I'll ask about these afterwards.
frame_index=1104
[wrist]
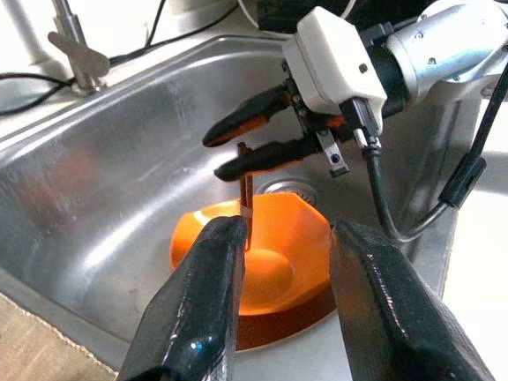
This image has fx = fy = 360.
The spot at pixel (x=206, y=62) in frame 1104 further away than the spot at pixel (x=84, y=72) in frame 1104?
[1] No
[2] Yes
2
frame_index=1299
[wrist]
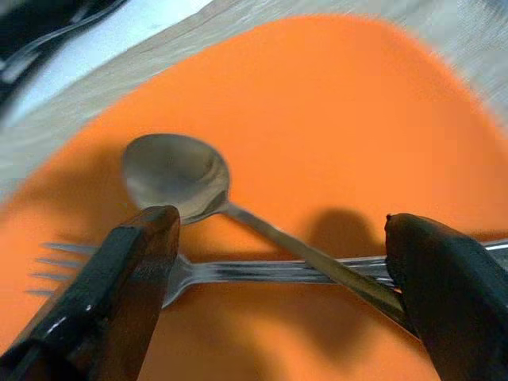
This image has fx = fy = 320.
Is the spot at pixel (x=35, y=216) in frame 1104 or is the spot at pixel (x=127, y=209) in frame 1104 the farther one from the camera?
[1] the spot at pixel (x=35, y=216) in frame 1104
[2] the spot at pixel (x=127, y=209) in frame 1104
2
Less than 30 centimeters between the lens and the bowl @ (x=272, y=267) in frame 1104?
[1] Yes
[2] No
2
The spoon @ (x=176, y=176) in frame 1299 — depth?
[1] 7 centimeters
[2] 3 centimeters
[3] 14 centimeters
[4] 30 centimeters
3
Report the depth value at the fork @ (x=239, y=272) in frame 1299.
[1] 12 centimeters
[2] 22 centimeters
1
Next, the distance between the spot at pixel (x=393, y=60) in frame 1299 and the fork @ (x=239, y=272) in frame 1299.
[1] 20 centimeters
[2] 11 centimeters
2
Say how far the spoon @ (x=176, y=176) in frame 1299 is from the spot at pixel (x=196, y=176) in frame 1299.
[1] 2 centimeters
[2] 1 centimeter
2
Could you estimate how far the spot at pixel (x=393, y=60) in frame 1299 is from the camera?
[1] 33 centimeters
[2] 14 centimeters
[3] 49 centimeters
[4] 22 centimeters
2
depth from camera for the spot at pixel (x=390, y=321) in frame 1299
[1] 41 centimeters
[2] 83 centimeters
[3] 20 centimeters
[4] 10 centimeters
4
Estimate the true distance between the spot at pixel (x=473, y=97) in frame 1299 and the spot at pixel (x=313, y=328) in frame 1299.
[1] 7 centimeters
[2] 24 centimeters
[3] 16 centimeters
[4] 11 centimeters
4
